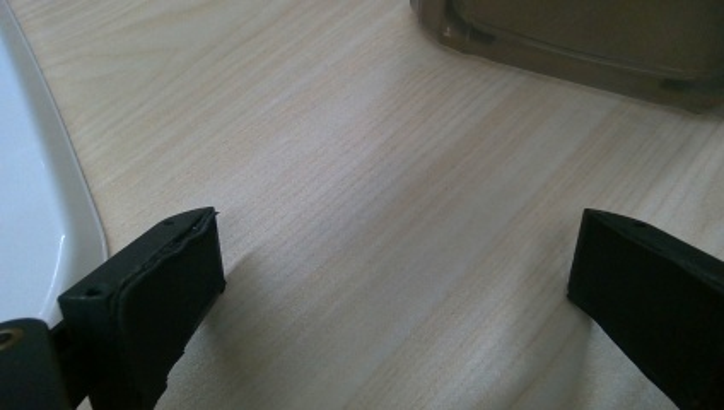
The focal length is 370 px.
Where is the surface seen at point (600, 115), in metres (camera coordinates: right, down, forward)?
(0.082, -0.031, 0.127)

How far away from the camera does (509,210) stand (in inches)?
4.37

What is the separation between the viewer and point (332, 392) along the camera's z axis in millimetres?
90

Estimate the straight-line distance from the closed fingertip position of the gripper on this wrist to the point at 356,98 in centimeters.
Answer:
4.9

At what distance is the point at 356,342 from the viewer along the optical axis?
95 millimetres

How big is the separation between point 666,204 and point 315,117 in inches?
4.47

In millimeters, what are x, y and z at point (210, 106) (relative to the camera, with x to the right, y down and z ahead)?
(-52, -34, 127)

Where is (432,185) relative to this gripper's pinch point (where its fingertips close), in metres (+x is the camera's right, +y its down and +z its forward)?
(0.012, -0.014, 0.001)

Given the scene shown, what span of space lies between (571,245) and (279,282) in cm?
8.4

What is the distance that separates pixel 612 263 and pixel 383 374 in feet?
0.187

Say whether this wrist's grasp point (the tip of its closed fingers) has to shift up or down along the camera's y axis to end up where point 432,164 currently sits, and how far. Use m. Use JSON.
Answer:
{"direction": "up", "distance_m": 0.020}

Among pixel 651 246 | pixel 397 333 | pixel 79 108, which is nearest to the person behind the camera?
pixel 651 246

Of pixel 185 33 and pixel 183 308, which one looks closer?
pixel 183 308

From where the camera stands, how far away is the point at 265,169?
0.117 metres

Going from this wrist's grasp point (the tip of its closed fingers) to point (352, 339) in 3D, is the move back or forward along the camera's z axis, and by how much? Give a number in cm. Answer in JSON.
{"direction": "back", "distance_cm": 1.9}

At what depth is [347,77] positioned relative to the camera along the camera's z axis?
133 millimetres

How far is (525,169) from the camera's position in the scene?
0.384 feet

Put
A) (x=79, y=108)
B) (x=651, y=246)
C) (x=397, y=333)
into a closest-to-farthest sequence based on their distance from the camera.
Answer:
(x=651, y=246), (x=397, y=333), (x=79, y=108)

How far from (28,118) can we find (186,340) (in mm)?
106

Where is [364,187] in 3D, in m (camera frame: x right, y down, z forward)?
(0.001, -0.006, 0.114)

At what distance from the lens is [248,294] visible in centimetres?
10.0

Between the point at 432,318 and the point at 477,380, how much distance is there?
18 millimetres

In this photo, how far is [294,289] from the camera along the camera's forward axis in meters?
0.101

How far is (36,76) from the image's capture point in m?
0.133

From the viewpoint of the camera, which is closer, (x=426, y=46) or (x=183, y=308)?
(x=183, y=308)

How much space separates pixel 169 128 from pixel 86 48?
55 mm

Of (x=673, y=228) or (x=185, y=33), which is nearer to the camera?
(x=673, y=228)
